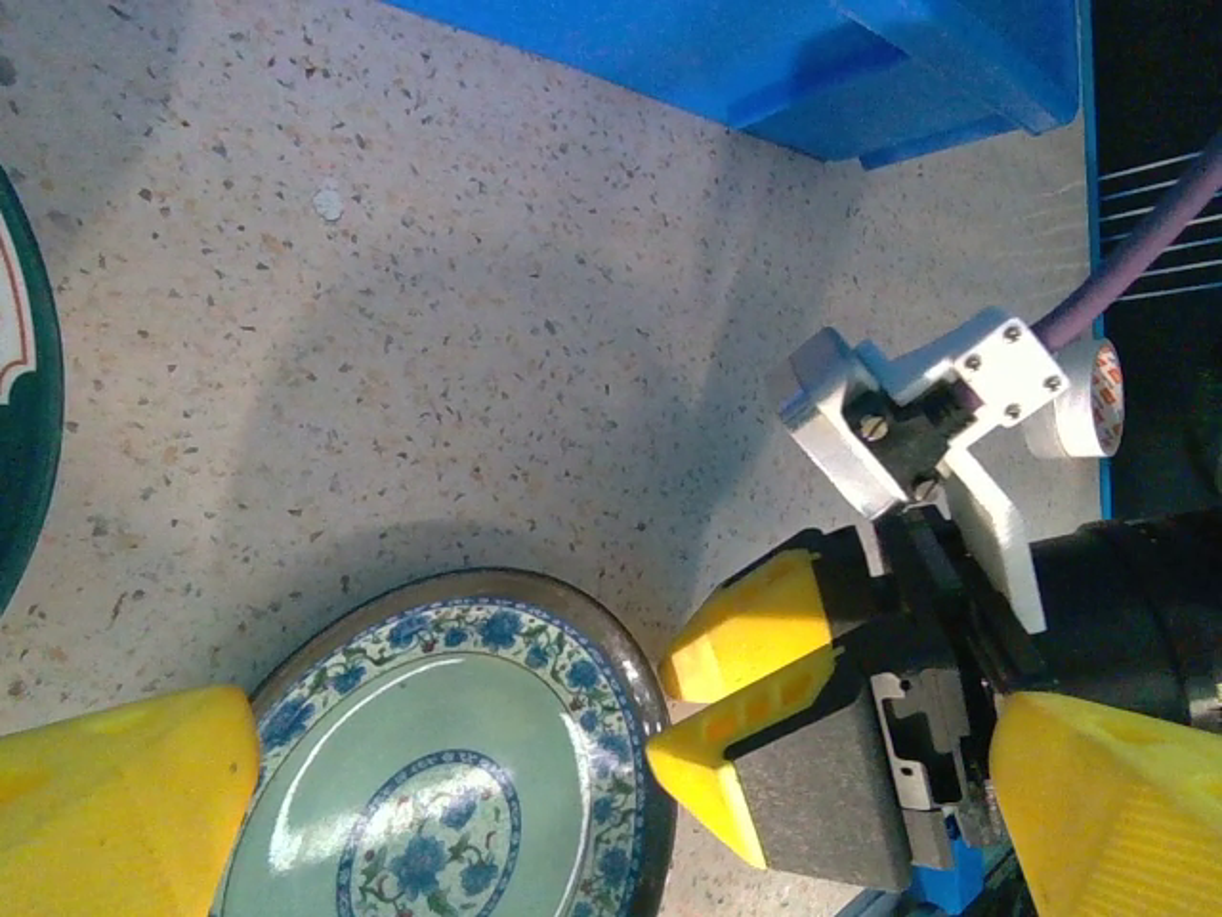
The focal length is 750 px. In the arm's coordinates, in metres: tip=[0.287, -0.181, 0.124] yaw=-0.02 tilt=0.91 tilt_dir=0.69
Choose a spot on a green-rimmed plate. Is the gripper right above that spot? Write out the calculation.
Green-rimmed plate: at (31, 362)
Spot straight below the gripper: (312, 633)
Error right in the picture ≈ -0.052 m
Error up in the picture ≈ 0.053 m
Picture right, in the arm's axes = (cos(yaw), sin(yaw)) = (cos(-0.02), sin(-0.02)) = (1.000, -0.020)
Picture up, in the arm's axes = (-sin(yaw), cos(yaw)) = (0.020, 1.000)
Move = error right × picture right + error up × picture up = -0.052 × (1.000, -0.020) + 0.053 × (0.020, 1.000) = (-0.051, 0.054) m
New position = tip + move = (0.287, -0.181) + (-0.051, 0.054) = (0.236, -0.127) m
Distance to move = √((-0.051)² + 0.054²) = 0.074 m
Lined up (within 0.02 m)? 0.074 ≥ 0.02, so no
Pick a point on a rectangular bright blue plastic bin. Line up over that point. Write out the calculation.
Rectangular bright blue plastic bin: at (871, 81)
Spot straight below the gripper: (312, 633)
Error right in the picture ≈ 0.150 m
Error up in the picture ≈ 0.163 m
Picture right, in the arm's axes = (cos(yaw), sin(yaw)) = (cos(-0.02), sin(-0.02)) = (1.000, -0.020)
Picture up, in the arm's axes = (-sin(yaw), cos(yaw)) = (0.020, 1.000)
Move = error right × picture right + error up × picture up = 0.150 × (1.000, -0.020) + 0.163 × (0.020, 1.000) = (0.153, 0.160) m
New position = tip + move = (0.287, -0.181) + (0.153, 0.160) = (0.440, -0.021) m
Distance to move = √(0.153² + 0.160²) = 0.221 m
Lined up already (within 0.02 m)? 0.221 ≥ 0.02, so no
